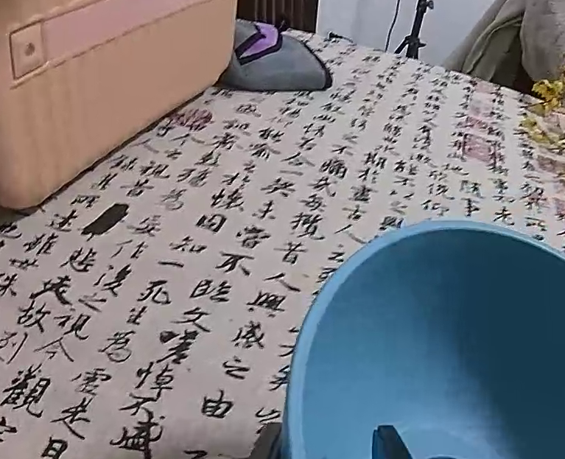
- Compare the bowl located at (493, 372) with the suitcase located at (73, 26): which one is closer to the camera?
- The bowl is in front.
- How far away does the surface at (485, 173) sit from the point where this was shot?
- 0.496 metres or so.
- From where this photo was taken, how far away is the surface at (104, 411)?
- 0.256 metres.
- Is distance camera to the surface at (502, 361) smaller than 0.1 metres? Return a boolean.
- false
- At what distance from the camera does the surface at (337, 410) appear?
- Around 0.162 metres.
